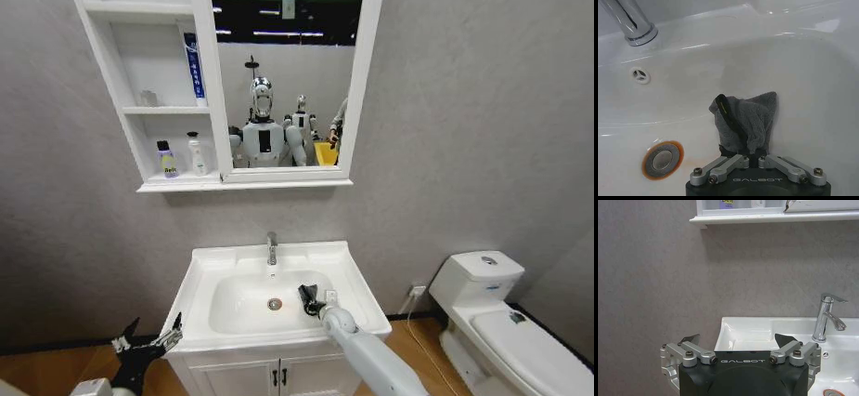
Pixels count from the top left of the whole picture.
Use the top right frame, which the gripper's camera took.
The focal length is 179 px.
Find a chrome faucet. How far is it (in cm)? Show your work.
Position in the image: (628, 21)
Edges: (618, 25), (640, 8)
Apparent span = sqrt((640 - 618)^2 + (25 - 8)^2) = 28 px
True span: about 4.0 cm
Depth = focal length * true span / apparent span = 179 * 4.0 / 28 = 25.6 cm
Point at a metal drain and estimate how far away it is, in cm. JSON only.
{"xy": [661, 160], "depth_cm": 28.0}
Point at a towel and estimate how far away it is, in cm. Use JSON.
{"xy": [745, 122], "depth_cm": 21.3}
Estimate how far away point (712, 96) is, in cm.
27.0
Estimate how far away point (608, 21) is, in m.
0.29
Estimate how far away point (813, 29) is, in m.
0.21
